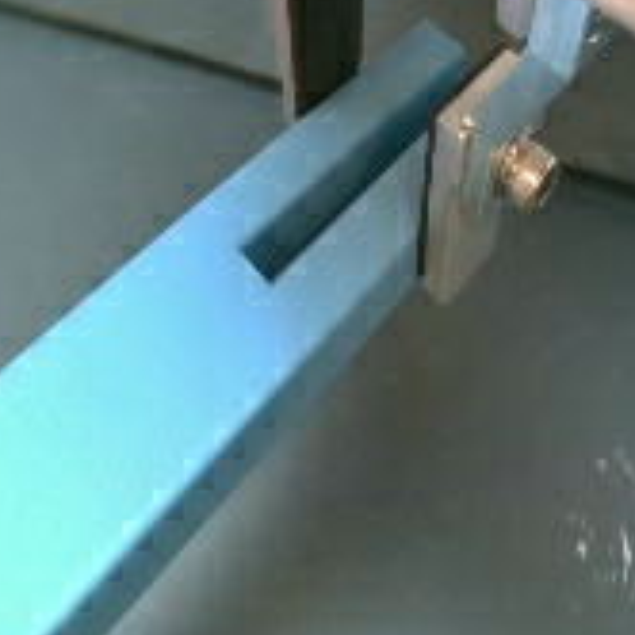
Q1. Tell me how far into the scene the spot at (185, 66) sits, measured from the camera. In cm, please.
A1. about 30.5 cm

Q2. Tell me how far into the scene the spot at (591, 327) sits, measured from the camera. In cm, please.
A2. about 24.3 cm

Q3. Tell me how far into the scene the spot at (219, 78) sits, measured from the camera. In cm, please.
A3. about 30.2 cm

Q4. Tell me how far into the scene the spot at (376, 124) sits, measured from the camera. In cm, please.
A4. about 15.1 cm

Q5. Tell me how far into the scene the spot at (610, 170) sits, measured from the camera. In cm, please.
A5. about 26.6 cm

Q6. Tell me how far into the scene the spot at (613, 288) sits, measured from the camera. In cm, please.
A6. about 25.2 cm

